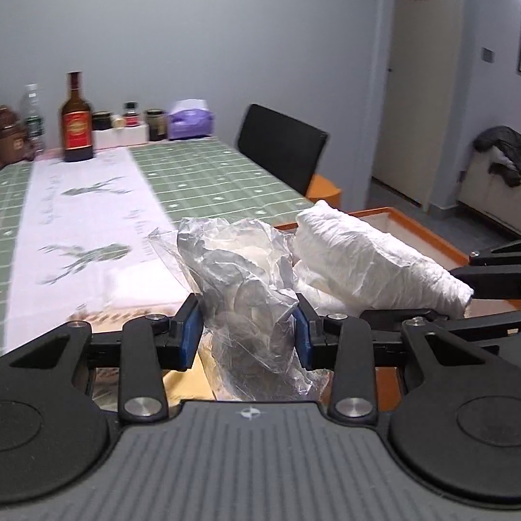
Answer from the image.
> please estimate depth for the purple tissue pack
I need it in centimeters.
Its depth is about 114.5 cm.
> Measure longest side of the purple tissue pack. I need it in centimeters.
Around 15.2 cm, longest side.
